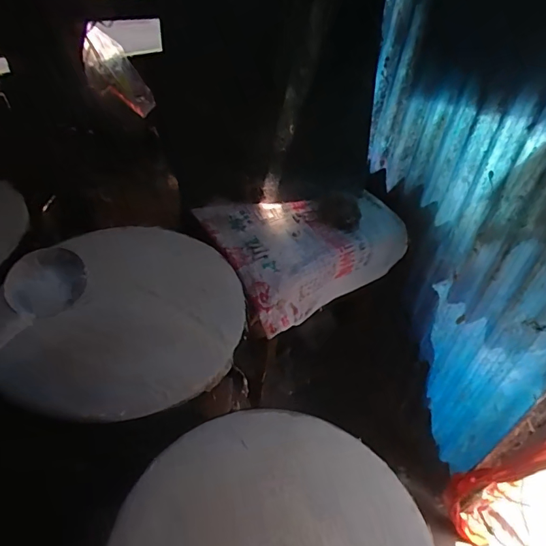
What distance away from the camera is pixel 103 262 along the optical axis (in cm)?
70.1

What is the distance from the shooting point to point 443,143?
3.220 ft

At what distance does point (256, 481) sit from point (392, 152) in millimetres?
888

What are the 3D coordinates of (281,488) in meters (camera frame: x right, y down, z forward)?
(0.011, 0.268, 0.538)

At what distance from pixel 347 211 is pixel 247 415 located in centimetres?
65.5

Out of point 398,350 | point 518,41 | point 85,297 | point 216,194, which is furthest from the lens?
point 398,350

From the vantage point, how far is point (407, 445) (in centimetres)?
131.1

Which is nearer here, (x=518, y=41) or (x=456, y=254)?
(x=518, y=41)

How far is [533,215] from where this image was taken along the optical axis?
0.80 metres

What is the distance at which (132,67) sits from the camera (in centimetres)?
106.2

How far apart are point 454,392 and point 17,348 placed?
101.3 centimetres

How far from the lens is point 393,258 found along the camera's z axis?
1116 mm

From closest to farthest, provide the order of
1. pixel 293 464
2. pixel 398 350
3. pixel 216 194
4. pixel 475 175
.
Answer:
pixel 293 464 → pixel 475 175 → pixel 216 194 → pixel 398 350

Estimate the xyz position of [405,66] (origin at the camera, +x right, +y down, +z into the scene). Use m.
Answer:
(0.312, -0.485, 1.022)

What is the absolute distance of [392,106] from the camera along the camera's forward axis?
1075mm

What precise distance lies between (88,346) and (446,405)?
0.97 metres

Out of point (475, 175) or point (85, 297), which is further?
point (475, 175)

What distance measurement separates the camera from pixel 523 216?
32.13 inches

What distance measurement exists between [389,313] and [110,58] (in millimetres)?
992

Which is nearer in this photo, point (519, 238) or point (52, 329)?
point (52, 329)

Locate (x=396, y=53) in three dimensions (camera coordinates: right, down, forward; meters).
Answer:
(0.290, -0.516, 1.022)

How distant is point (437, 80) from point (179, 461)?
0.91 meters

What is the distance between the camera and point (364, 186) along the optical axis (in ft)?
3.94
